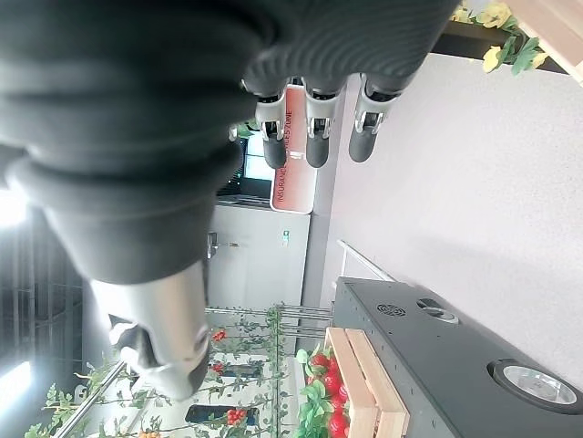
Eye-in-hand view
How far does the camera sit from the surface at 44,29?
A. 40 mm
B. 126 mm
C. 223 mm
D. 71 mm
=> A
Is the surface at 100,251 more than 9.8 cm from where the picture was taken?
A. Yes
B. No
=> B
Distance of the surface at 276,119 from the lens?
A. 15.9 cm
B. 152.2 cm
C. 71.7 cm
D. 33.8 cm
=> A
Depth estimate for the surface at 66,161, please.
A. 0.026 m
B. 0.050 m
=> B
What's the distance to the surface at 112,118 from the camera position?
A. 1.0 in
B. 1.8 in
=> B
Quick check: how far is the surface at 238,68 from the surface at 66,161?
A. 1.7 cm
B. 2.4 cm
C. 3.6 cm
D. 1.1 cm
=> C
